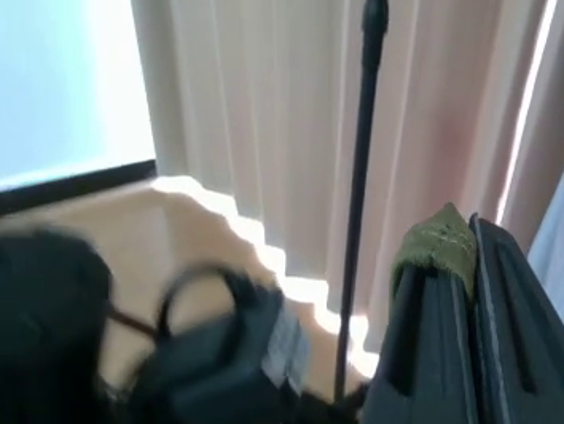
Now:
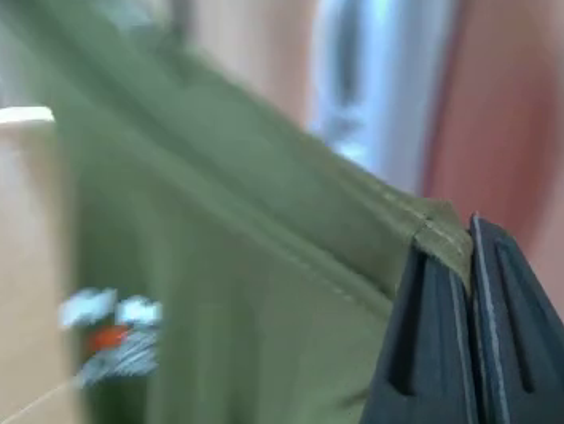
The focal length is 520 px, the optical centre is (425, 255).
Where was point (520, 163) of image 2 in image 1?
out of view
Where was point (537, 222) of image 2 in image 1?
out of view
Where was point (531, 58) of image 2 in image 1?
out of view
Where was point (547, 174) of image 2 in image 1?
out of view
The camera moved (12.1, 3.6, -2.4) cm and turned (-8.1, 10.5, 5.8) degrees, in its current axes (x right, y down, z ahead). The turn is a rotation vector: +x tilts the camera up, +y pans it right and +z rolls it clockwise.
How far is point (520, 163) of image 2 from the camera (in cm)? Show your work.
In image 1: out of view, so can't triangulate
Depth ≈ 72.1 cm
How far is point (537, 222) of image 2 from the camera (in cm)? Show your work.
In image 1: out of view, so can't triangulate
Depth ≈ 76.5 cm
